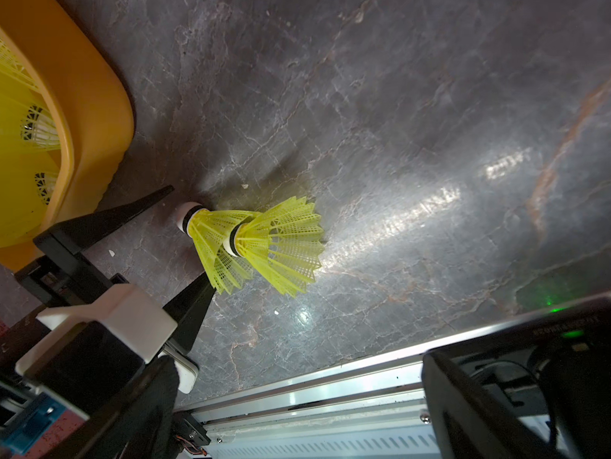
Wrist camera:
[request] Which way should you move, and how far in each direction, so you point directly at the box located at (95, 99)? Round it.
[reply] Left by 14 cm and up by 8 cm
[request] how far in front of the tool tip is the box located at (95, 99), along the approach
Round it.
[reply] 13 cm
